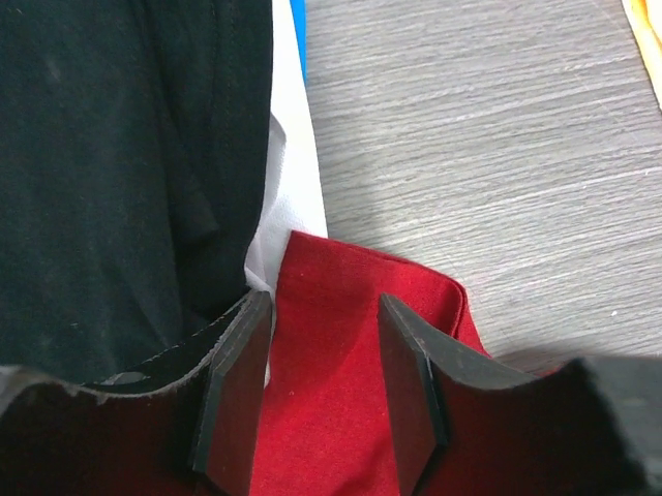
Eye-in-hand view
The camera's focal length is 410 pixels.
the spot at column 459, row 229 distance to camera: 0.188 m.
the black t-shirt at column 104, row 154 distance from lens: 0.104 m.
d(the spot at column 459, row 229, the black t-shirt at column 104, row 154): 0.145 m.
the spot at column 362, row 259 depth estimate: 0.166 m.
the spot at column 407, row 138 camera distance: 0.183 m.
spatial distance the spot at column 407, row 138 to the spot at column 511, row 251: 0.072 m.
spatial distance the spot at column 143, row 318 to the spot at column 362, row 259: 0.087 m.
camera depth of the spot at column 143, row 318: 0.108 m.
